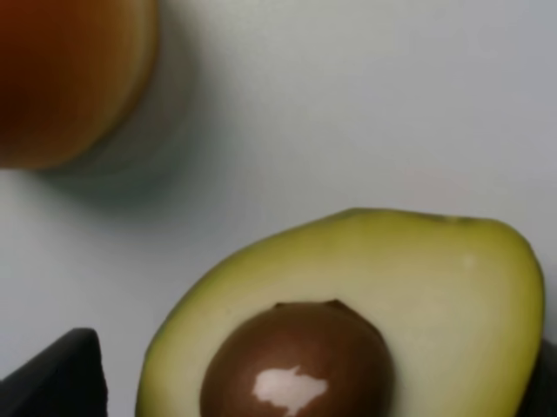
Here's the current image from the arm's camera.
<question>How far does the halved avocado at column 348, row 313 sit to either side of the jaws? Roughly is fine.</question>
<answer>Close to 1 cm right.</answer>
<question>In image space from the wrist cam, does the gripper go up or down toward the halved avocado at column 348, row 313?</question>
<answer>Up, as the camera sees it.</answer>
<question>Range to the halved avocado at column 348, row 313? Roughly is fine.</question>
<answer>Its depth is about 10 cm.</answer>
